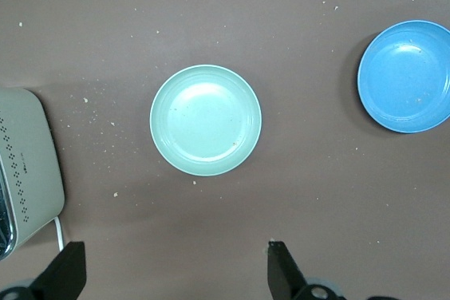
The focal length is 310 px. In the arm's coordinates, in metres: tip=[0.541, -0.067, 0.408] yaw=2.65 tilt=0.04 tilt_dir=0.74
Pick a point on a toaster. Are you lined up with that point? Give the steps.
Toaster: pixel (23, 151)
Spot straight below the gripper: (194, 136)
Offset right in the image ≈ -0.255 m
Offset up in the image ≈ -0.003 m
Image right, in the arm's axes = (cos(yaw), sin(yaw)) = (cos(2.65), sin(2.65)) = (-0.882, 0.472)
Image up, in the arm's axes = (-sin(yaw), cos(yaw)) = (-0.472, -0.882)
Move = offset right · image right + offset up · image up = -0.255 · (-0.882, 0.472) + (-0.003) · (-0.472, -0.882) = (0.226, -0.118) m
Goal = tip + move = (0.541, -0.067) + (0.226, -0.118) = (0.767, -0.185) m
Length of the move = √(0.226² + (-0.118)²) = 0.255 m
Lined up (within 0.02 m)? 0.255 ≥ 0.02, so no
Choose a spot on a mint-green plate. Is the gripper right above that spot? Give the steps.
Mint-green plate: pixel (205, 120)
Spot straight below the gripper: (194, 136)
Offset right in the image ≈ 0.020 m
Offset up in the image ≈ 0.031 m
Image right, in the arm's axes = (cos(yaw), sin(yaw)) = (cos(2.65), sin(2.65)) = (-0.882, 0.472)
Image up, in the arm's axes = (-sin(yaw), cos(yaw)) = (-0.472, -0.882)
Move = offset right · image right + offset up · image up = 0.020 · (-0.882, 0.472) + 0.031 · (-0.472, -0.882) = (-0.032, -0.018) m
Goal = tip + move = (0.541, -0.067) + (-0.032, -0.018) = (0.509, -0.085) m
Length of the move = √((-0.032)² + (-0.018)²) = 0.037 m
Lined up (within 0.02 m)? 0.037 ≥ 0.02, so no
